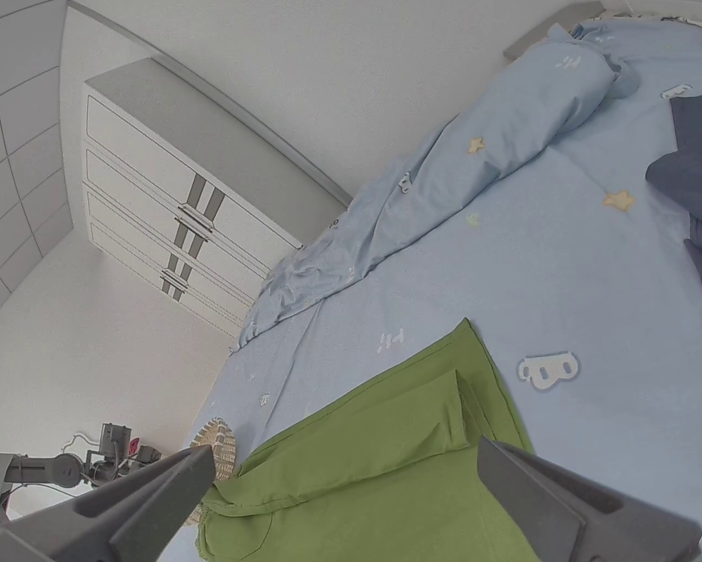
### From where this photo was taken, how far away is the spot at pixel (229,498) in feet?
1.1

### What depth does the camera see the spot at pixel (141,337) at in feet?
9.1

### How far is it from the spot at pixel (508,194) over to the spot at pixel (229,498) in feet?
2.1

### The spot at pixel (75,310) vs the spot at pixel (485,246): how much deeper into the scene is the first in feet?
6.8

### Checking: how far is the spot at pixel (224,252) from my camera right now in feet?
5.4

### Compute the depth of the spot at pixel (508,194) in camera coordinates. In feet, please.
1.3

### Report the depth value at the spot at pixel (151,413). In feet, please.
8.5

